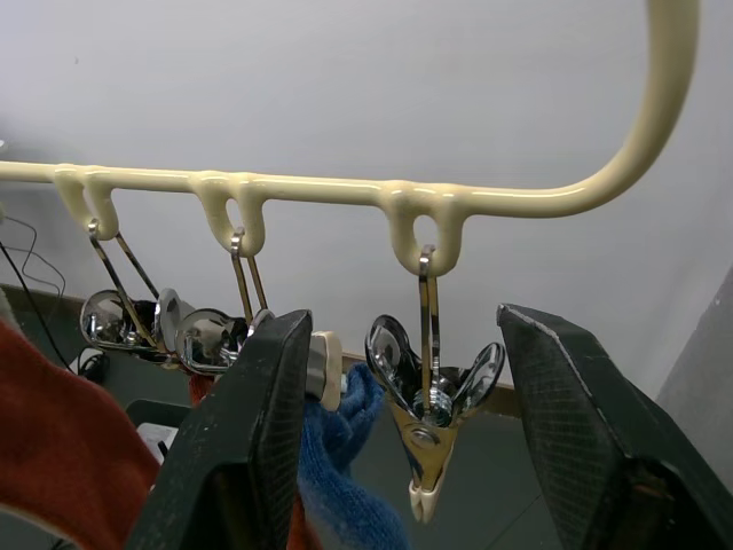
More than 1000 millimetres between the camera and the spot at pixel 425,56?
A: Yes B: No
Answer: B
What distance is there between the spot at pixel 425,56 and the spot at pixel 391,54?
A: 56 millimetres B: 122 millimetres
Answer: A
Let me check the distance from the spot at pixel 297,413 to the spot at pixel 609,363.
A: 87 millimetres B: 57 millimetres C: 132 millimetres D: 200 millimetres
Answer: B
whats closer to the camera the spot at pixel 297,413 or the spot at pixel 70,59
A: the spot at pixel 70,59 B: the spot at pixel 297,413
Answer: B
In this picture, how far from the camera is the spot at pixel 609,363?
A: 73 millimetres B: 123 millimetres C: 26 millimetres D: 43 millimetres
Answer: A
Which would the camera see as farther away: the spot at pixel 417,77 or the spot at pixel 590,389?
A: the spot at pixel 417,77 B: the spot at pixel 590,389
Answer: A
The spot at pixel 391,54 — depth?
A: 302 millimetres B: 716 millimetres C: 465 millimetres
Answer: B
